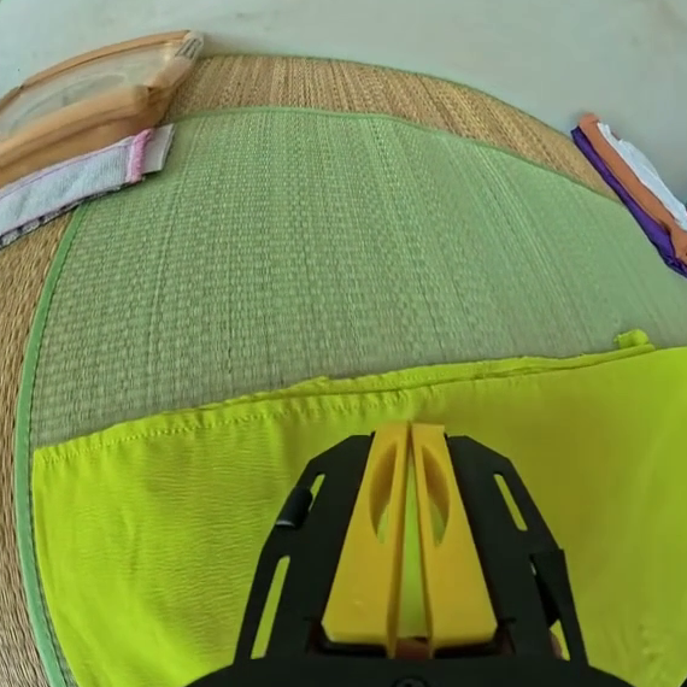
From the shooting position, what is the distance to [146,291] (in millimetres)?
322

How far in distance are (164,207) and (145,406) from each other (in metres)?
0.255

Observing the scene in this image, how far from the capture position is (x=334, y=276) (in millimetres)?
366

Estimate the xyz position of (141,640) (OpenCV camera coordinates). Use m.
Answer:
(-0.145, 0.173, 0.142)

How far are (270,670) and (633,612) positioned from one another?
1.348ft

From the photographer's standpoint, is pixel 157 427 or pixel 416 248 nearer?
pixel 157 427

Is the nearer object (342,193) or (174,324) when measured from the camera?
(174,324)

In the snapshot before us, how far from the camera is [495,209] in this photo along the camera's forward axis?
51.5 cm

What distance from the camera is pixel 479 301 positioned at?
39.1cm

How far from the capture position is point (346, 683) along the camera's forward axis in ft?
0.119

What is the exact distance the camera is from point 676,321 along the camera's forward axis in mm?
557

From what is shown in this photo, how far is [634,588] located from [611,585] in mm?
46

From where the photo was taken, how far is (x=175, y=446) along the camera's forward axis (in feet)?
0.671

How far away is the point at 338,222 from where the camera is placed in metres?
0.413

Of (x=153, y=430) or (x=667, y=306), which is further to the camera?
(x=667, y=306)

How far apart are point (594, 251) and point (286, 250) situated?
584 mm

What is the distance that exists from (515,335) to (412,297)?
135 millimetres

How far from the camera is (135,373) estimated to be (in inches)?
10.91

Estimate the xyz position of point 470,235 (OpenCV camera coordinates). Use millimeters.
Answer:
(171, -160, 456)

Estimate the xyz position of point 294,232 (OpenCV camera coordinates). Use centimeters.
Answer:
(-5.8, -12.9, 39.2)

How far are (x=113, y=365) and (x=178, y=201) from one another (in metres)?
0.222
